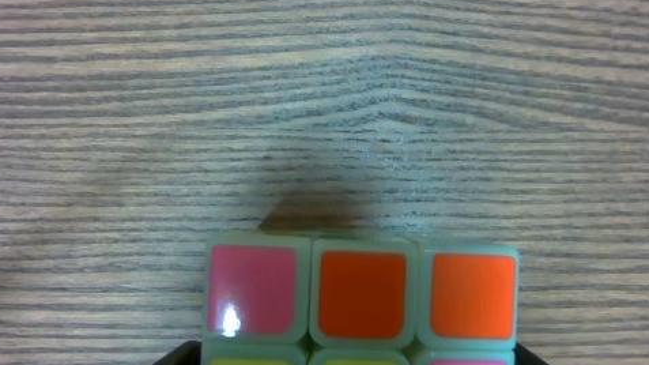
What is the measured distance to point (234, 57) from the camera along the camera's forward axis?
0.445 feet

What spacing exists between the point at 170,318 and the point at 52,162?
0.189 ft

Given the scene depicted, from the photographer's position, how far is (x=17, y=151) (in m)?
0.13

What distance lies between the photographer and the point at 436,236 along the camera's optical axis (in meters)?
0.13

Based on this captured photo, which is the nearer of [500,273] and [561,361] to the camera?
[500,273]

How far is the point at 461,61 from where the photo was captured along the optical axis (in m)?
0.14

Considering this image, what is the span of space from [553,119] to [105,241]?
0.460 ft

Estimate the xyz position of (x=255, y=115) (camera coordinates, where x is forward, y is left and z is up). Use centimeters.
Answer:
(13.4, 2.1, 2.0)

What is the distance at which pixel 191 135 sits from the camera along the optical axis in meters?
0.13

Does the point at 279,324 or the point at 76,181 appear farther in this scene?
the point at 76,181

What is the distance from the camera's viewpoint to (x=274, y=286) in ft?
0.25

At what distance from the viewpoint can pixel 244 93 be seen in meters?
0.14

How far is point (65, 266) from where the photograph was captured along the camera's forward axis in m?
0.13

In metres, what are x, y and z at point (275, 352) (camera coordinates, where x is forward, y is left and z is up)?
(0.074, 0.008, -0.029)

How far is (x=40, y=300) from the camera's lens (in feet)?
0.43

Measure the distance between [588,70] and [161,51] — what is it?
5.15 inches

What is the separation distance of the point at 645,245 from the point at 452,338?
97 mm

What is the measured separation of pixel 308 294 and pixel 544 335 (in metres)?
0.09

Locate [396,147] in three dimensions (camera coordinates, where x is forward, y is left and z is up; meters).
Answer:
(0.133, -0.022, 0.010)

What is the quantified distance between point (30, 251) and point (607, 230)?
174 mm
